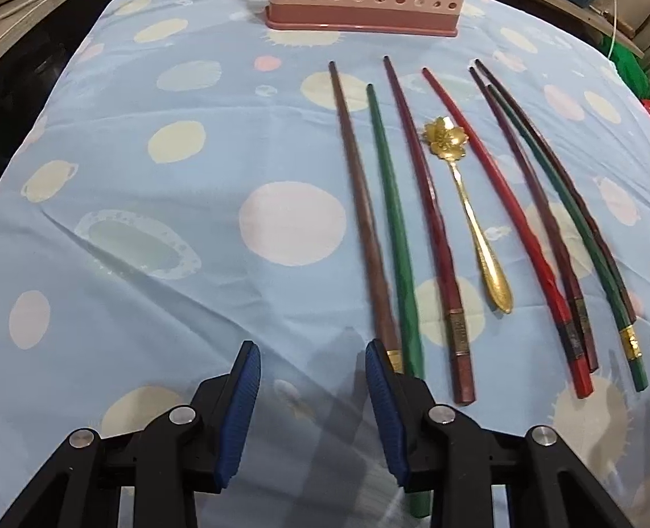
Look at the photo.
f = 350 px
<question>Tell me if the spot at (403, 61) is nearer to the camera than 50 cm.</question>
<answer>Yes.</answer>
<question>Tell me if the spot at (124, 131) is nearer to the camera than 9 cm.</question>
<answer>No.</answer>
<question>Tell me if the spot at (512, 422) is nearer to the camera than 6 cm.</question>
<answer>No.</answer>
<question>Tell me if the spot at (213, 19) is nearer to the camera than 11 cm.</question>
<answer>No.</answer>
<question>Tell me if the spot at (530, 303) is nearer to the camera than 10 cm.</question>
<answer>No.</answer>
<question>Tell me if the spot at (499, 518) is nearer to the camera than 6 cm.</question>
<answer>No.</answer>
